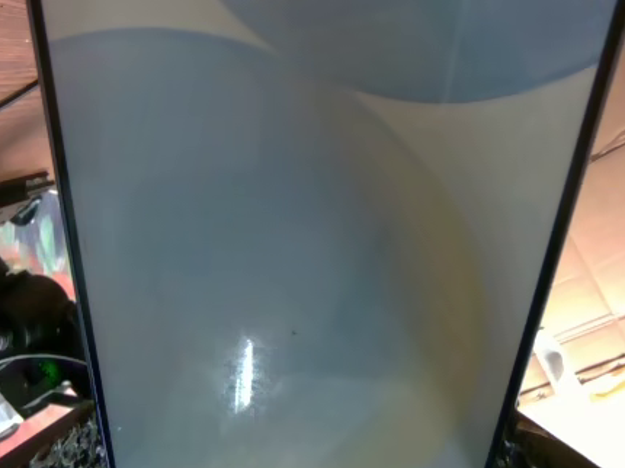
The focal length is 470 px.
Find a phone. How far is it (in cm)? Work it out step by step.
Pixel: (323, 148)
Edges: (71, 260), (555, 260)
Span in pixels = 555 - 71 = 484 px
Physical span ≈ 7.6 cm
Depth = focal length · physical span / span in pixels = 470 · 7.6 / 484 = 7.4 cm
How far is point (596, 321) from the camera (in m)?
0.89
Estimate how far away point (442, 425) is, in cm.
8.4
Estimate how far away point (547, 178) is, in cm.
6.9
